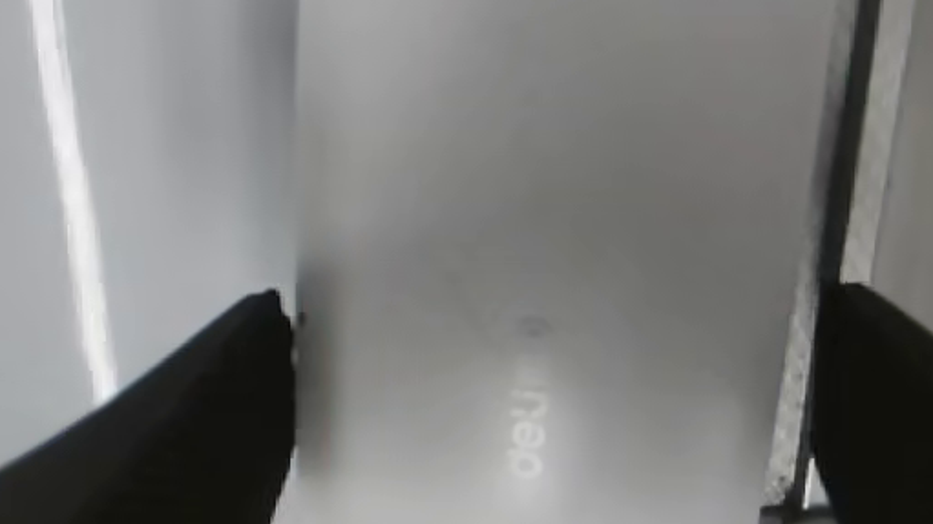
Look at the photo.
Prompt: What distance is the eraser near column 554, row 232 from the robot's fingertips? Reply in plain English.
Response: The distance from the fingertips to the eraser near column 554, row 232 is 19mm.

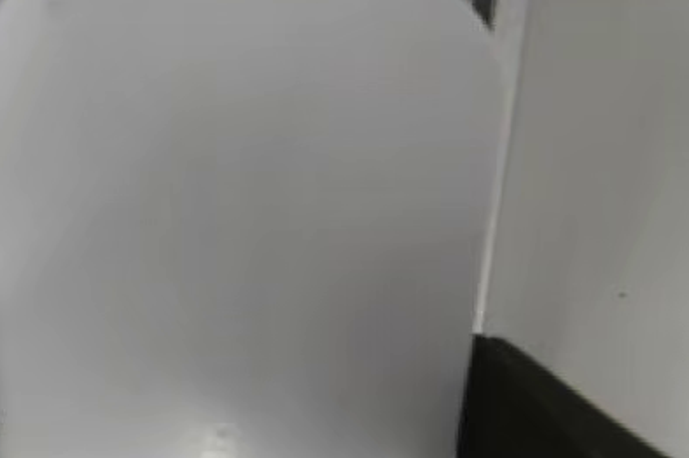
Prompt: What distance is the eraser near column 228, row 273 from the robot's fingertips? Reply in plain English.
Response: The distance from the fingertips to the eraser near column 228, row 273 is 24mm.

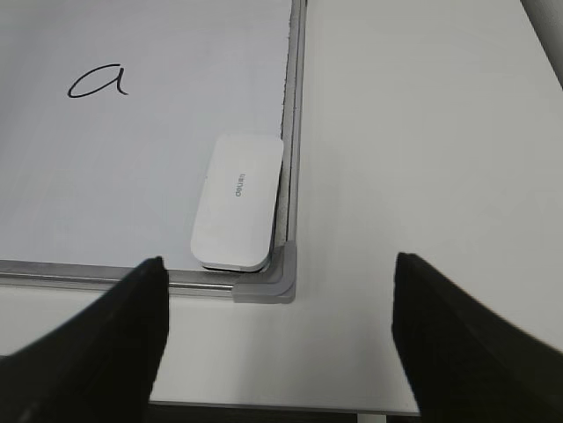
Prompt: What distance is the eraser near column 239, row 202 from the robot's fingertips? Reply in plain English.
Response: The distance from the fingertips to the eraser near column 239, row 202 is 223mm.

